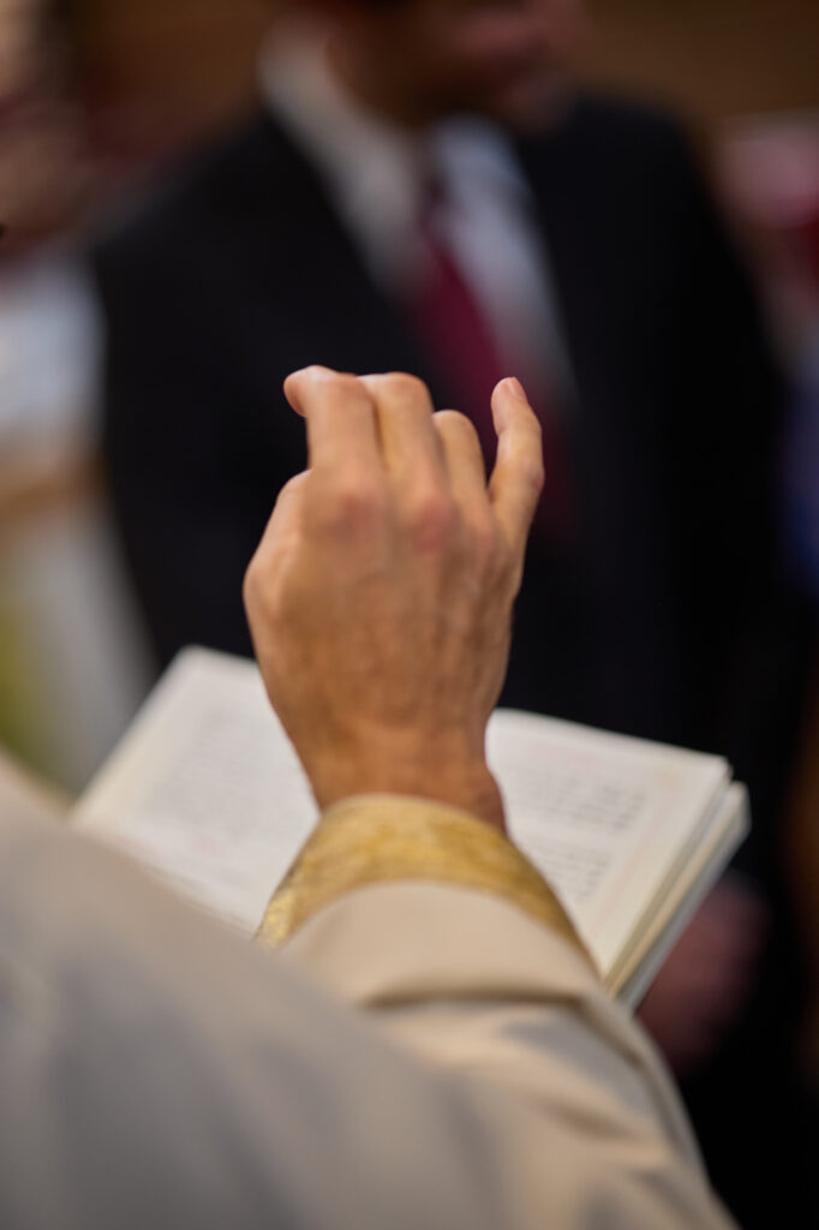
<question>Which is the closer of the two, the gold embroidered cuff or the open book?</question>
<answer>gold embroidered cuff</answer>
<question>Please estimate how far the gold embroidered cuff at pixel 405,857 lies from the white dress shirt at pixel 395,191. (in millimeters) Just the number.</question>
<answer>764</answer>
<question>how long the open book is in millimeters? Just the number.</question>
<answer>283</answer>
